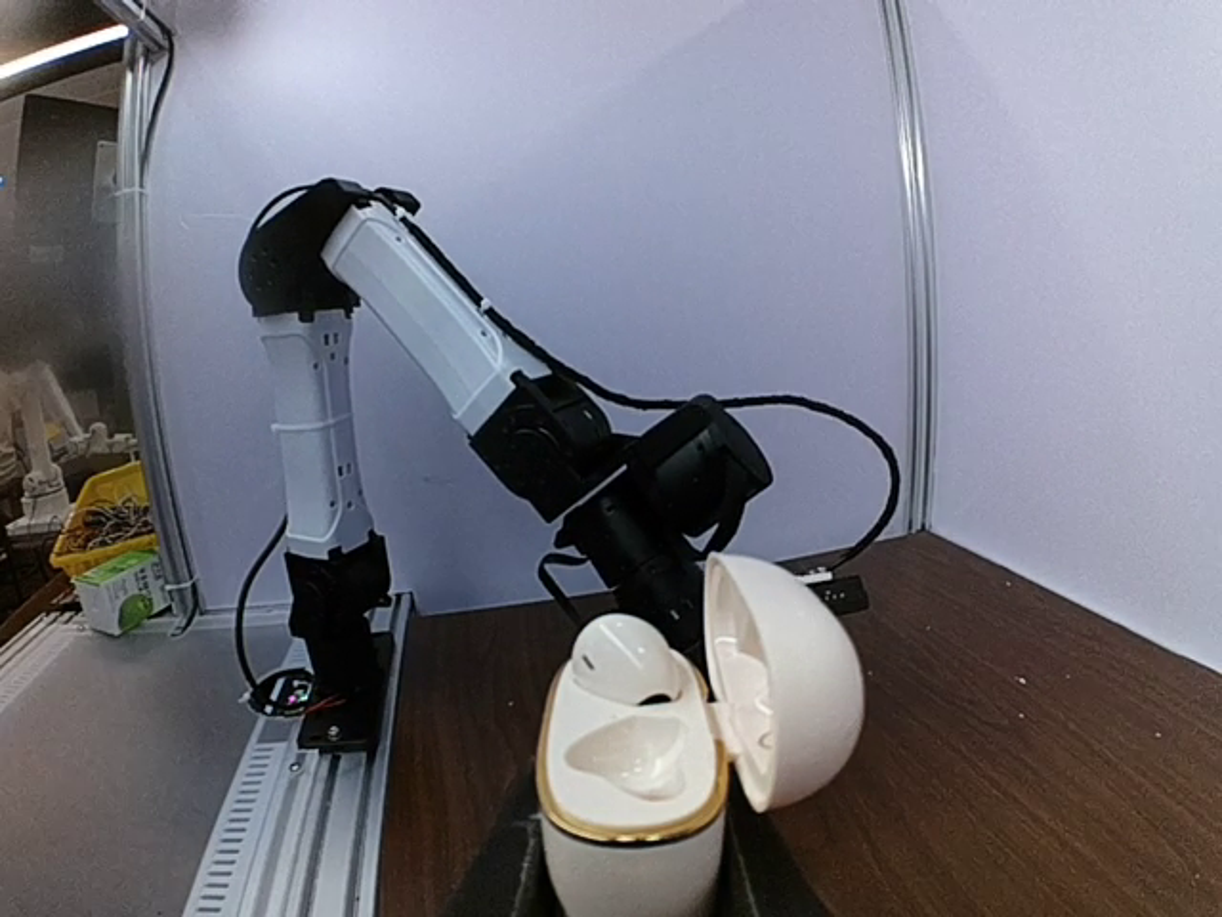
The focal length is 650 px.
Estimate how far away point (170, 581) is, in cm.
65.4
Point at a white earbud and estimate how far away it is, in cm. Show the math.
Pixel: (625, 663)
Edges: (571, 659), (673, 659)
Size in pixels = 673 - 571 = 102 px
Actual size: about 1.4 cm
Depth = focal length * actual size / size in pixels = 650 * 1.4 / 102 = 8.9 cm
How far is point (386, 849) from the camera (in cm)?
34.8
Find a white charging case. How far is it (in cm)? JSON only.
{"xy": [634, 778], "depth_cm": 6.7}
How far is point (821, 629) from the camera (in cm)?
6.7
